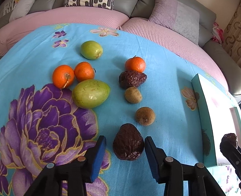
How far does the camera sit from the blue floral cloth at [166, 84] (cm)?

21.2 centimeters.

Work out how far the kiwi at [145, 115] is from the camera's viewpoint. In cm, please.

13.3 centimeters.

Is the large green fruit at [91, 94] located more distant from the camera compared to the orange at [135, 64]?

No.

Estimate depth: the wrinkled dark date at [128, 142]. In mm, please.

100 millimeters.

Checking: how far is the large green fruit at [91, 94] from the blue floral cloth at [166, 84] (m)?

0.160 meters.

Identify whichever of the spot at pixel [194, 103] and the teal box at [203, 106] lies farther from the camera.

The spot at pixel [194, 103].

